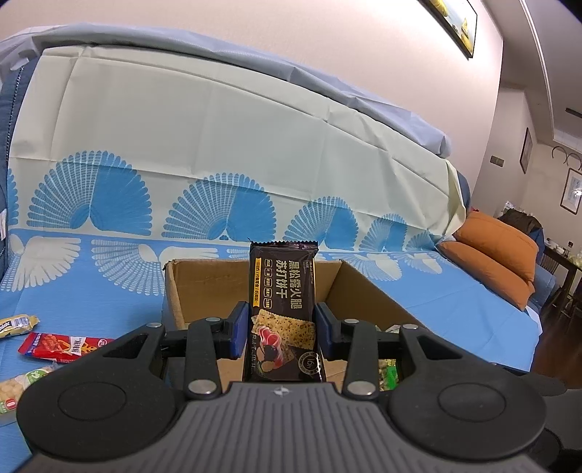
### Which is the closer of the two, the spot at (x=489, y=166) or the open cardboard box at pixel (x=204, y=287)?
the open cardboard box at pixel (x=204, y=287)

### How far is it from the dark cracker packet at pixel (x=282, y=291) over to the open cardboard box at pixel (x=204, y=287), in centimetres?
approx. 20.9 centimeters

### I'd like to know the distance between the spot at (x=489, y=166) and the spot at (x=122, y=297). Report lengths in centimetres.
approx. 327.7 centimeters

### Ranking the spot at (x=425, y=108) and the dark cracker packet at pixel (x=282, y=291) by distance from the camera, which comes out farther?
the spot at (x=425, y=108)

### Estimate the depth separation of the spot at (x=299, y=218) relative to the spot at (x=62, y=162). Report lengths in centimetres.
approx. 33.7 centimeters

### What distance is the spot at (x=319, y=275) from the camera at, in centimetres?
approx. 42.0 centimeters

